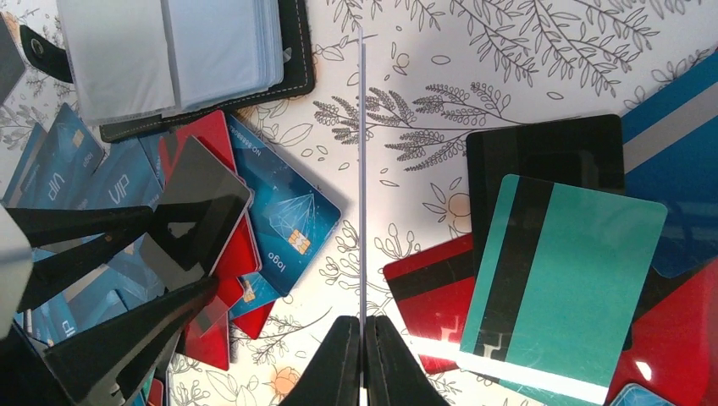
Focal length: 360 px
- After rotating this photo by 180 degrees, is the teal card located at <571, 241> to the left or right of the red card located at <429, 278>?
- left
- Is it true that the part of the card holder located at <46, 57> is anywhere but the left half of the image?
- no
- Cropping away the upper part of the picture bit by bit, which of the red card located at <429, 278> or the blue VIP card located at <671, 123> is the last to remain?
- the red card
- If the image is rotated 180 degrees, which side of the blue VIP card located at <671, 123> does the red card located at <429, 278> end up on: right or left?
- right
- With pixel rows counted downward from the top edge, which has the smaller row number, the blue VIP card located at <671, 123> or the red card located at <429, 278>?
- the blue VIP card
